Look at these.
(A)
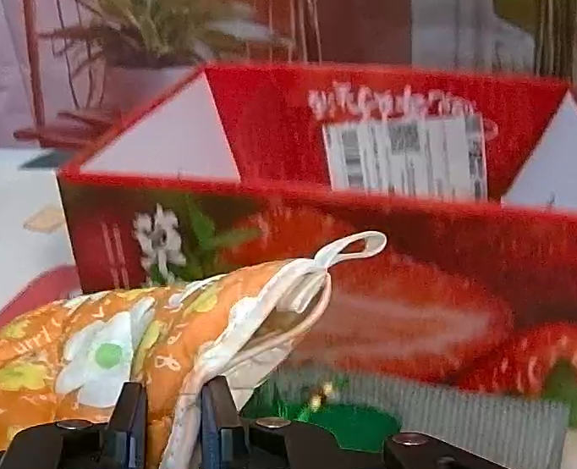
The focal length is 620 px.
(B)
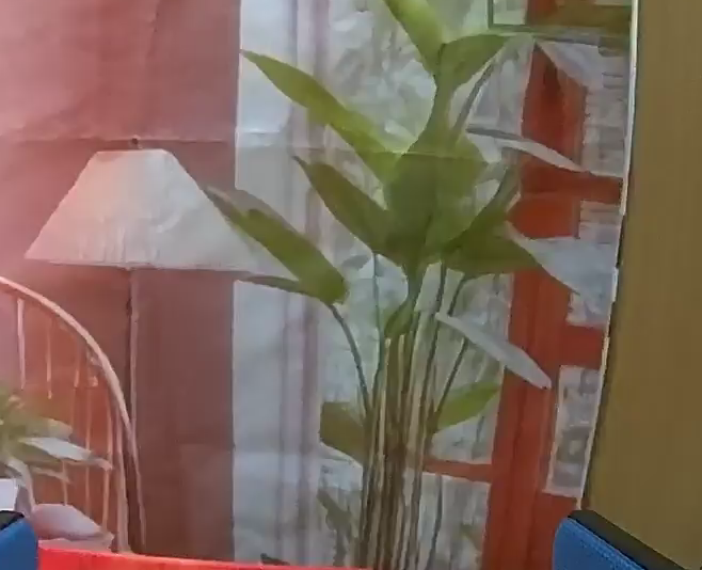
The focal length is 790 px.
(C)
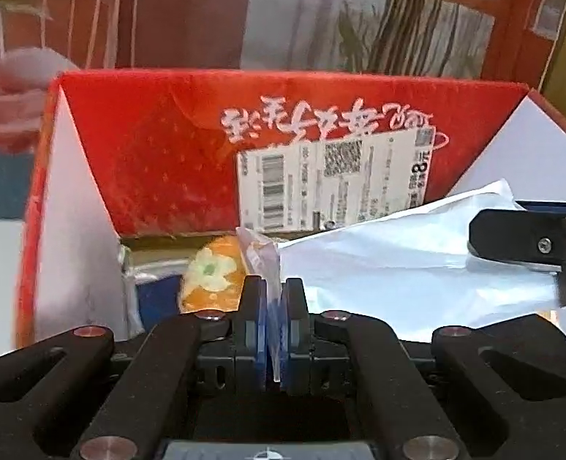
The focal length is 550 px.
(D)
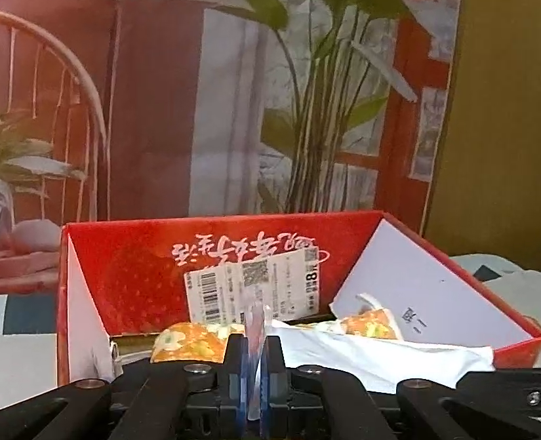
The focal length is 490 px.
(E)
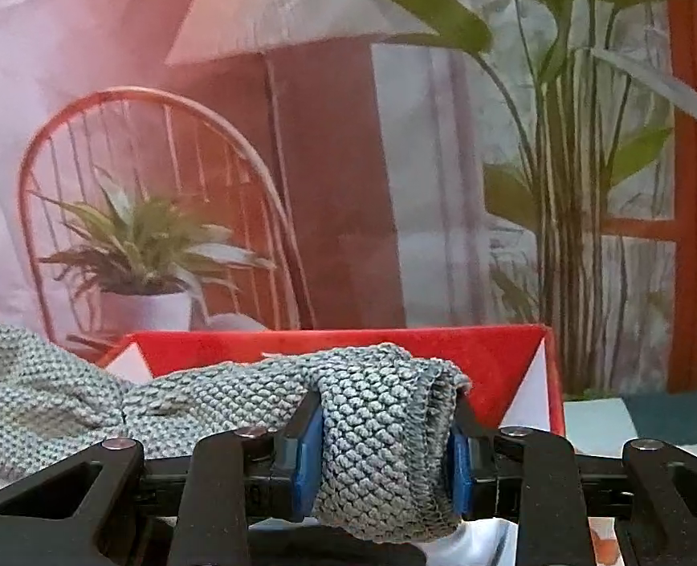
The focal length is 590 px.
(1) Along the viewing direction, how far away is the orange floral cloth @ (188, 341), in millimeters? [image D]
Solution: 357
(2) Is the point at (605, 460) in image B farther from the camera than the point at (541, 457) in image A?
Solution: yes
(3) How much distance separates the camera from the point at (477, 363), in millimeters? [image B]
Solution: 820
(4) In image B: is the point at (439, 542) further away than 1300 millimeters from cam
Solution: no
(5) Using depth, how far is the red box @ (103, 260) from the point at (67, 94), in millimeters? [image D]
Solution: 265
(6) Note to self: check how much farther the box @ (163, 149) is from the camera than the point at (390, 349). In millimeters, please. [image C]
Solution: 209
